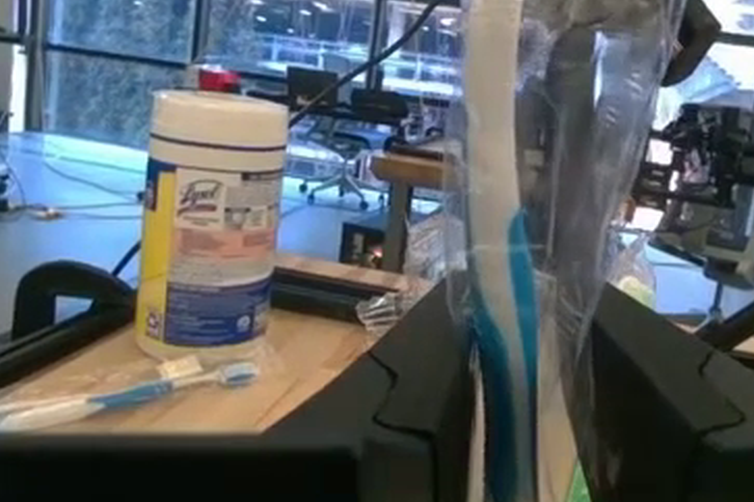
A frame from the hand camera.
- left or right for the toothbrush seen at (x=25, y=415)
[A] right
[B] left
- B
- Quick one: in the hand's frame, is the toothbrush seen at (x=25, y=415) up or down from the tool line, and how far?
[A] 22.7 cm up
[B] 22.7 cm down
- B
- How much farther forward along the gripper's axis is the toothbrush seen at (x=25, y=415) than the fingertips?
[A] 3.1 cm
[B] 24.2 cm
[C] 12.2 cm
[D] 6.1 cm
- B
